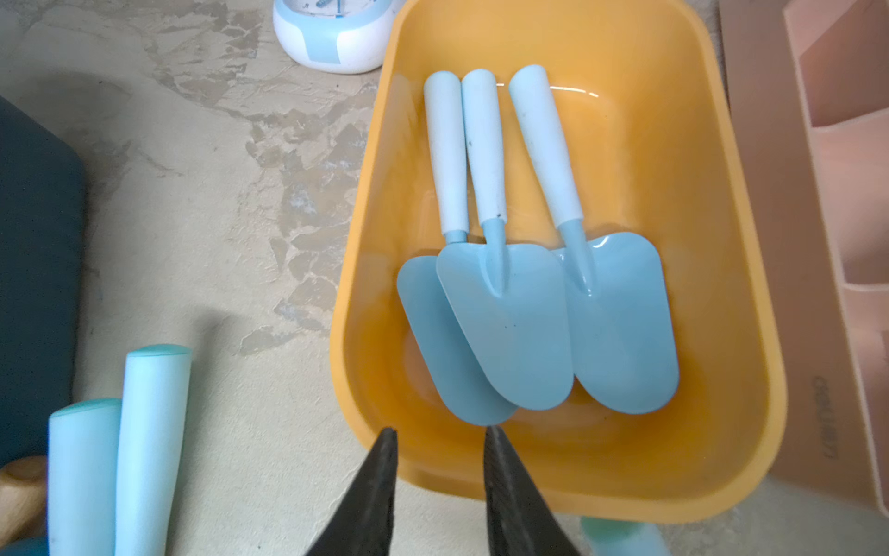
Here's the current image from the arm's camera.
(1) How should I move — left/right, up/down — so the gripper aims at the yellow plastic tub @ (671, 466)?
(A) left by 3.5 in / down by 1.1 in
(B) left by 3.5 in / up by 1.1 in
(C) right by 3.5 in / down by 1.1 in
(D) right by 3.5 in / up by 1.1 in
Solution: C
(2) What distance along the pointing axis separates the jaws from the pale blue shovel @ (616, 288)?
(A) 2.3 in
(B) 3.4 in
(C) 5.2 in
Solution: B
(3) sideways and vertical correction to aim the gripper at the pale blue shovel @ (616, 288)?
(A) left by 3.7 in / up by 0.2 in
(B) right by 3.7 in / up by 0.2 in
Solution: B
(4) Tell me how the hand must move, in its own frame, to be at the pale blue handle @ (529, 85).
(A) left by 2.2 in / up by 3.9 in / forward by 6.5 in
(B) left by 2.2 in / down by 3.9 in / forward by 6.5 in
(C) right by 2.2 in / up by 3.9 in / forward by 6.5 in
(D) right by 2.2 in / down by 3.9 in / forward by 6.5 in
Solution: C
